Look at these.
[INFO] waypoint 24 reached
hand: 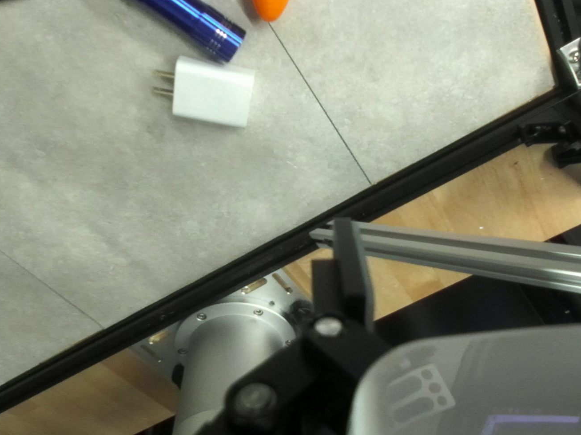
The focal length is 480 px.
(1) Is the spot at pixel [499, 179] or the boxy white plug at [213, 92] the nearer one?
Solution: the boxy white plug at [213, 92]
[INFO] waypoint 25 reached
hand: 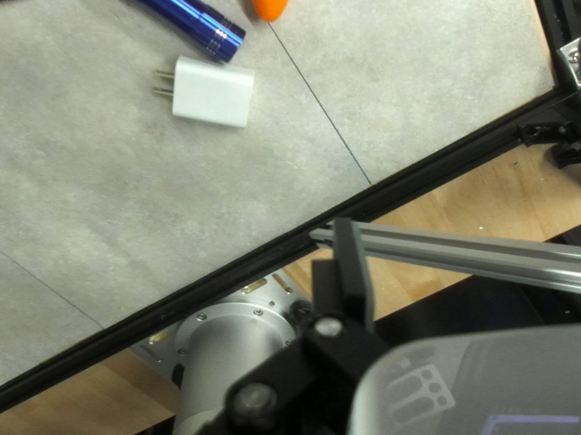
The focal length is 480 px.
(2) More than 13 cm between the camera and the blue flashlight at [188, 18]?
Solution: yes
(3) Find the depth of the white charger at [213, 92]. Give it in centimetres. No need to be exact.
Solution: approx. 33 cm
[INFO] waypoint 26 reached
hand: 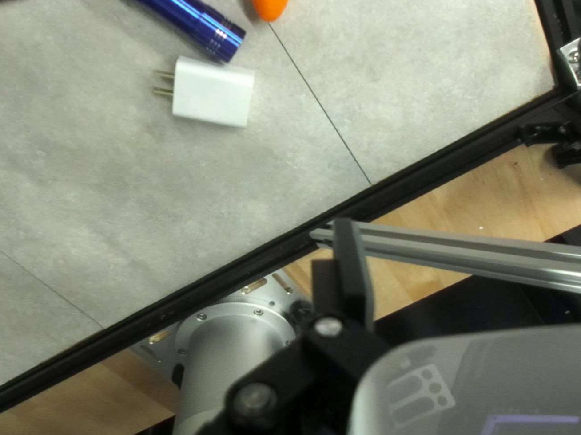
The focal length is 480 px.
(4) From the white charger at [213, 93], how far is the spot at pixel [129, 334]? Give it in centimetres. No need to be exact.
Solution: approx. 26 cm
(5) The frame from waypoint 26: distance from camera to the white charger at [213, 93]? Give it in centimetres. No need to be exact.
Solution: approx. 33 cm
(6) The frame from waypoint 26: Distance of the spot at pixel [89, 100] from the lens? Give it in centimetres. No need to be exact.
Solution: approx. 36 cm
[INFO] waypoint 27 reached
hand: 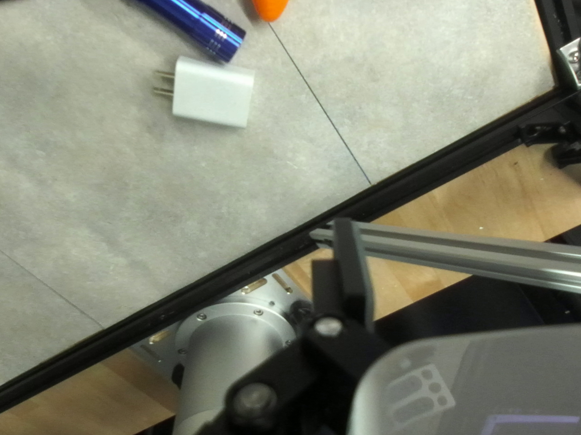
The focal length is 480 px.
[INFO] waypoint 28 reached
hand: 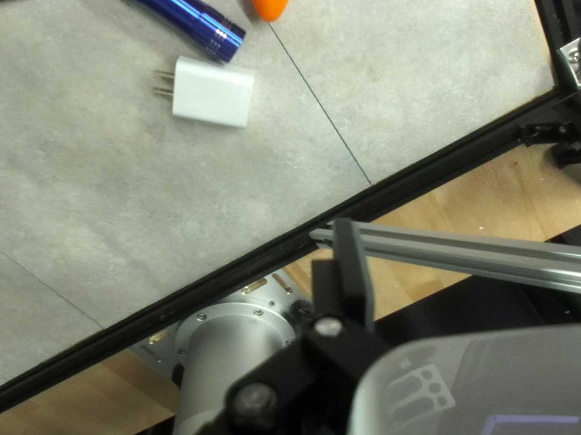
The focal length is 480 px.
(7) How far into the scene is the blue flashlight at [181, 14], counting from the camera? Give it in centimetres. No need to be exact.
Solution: approx. 31 cm
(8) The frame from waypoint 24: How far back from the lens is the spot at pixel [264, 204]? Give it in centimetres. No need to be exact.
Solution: approx. 41 cm
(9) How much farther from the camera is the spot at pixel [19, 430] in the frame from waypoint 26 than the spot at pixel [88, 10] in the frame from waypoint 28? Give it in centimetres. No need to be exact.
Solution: 25 cm
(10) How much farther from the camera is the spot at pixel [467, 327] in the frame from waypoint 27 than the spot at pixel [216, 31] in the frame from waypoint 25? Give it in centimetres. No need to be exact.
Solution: 24 cm
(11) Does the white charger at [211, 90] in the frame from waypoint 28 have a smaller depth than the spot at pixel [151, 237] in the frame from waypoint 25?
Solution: yes
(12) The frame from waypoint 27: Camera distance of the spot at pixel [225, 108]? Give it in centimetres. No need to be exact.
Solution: approx. 34 cm
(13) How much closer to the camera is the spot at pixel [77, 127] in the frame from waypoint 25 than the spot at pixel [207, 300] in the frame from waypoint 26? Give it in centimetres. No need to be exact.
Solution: 10 cm
